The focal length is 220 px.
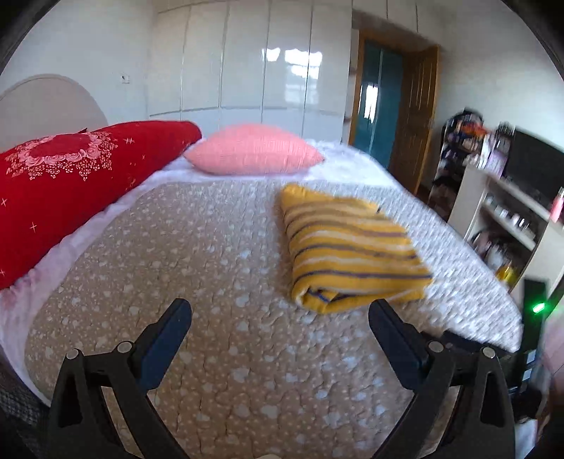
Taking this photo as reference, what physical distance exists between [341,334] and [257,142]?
0.57 metres

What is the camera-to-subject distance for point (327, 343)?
0.693 feet

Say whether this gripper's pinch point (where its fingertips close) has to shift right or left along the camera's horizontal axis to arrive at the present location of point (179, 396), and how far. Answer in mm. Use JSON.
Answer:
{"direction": "left", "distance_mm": 93}

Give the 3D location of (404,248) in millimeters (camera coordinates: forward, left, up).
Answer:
(294, -191, -17)

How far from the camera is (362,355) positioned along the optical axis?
197mm

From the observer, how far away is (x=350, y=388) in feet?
0.54

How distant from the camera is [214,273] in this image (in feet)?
0.98

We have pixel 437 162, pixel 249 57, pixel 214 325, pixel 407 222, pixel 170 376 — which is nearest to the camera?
pixel 170 376

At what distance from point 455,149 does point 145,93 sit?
3195mm

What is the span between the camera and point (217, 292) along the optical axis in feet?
0.88

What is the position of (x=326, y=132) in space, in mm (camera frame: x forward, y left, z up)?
(2119, -506, 1124)

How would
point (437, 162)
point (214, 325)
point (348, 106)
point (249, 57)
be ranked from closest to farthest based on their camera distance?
point (214, 325) < point (249, 57) < point (437, 162) < point (348, 106)

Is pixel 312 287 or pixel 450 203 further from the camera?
pixel 450 203

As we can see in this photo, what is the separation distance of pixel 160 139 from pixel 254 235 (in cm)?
63.5

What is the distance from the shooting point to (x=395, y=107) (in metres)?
2.40

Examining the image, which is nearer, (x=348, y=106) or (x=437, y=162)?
(x=437, y=162)

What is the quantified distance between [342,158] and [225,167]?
0.65m

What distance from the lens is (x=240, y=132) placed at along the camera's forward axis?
0.63 m

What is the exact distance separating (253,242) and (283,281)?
103mm

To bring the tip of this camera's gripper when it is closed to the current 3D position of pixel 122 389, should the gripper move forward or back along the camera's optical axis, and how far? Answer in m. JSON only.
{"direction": "back", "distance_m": 0.091}

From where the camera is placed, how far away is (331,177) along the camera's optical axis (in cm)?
73.4

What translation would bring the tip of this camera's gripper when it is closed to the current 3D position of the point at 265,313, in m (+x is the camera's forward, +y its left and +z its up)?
(0.114, 0.017, -0.054)

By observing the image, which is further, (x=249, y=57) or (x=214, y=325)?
(x=249, y=57)

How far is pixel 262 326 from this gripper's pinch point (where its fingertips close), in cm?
11.8

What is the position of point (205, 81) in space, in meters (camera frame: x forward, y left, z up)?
(1.634, 0.727, 1.516)

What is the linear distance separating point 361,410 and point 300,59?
242.4cm

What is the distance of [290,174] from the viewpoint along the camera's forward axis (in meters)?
0.71
